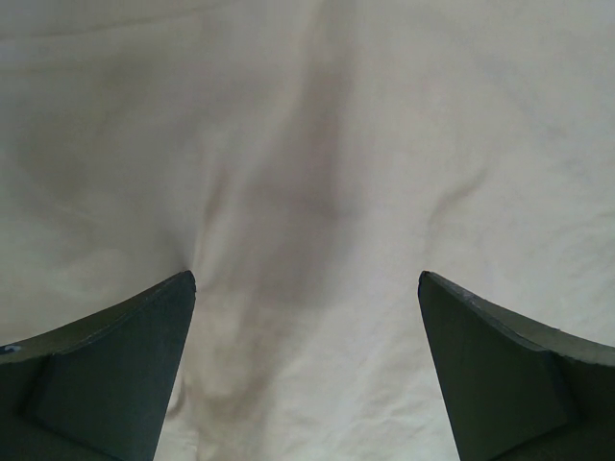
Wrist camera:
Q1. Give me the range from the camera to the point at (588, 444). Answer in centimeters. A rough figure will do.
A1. 6

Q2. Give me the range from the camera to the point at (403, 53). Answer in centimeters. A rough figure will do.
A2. 17

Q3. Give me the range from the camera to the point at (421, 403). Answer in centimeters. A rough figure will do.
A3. 28

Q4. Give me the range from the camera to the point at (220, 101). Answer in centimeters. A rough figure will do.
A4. 16

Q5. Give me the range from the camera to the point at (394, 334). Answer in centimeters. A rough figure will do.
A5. 24

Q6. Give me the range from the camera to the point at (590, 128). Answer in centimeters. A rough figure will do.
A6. 22

